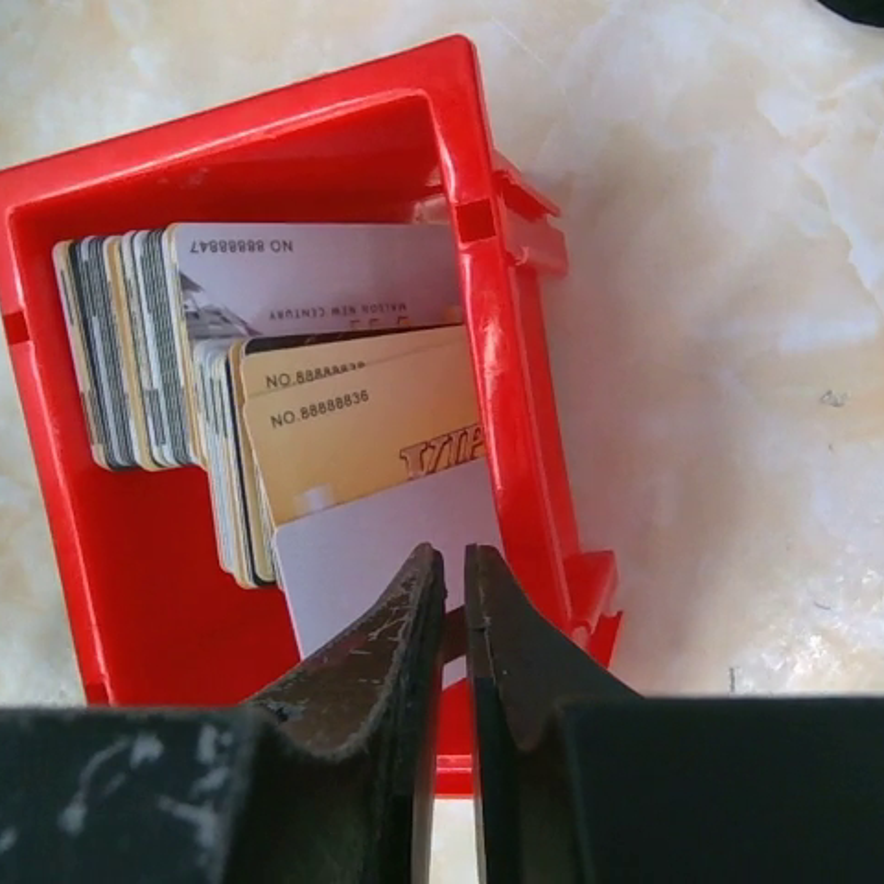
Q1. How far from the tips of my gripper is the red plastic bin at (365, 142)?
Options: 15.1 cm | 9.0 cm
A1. 9.0 cm

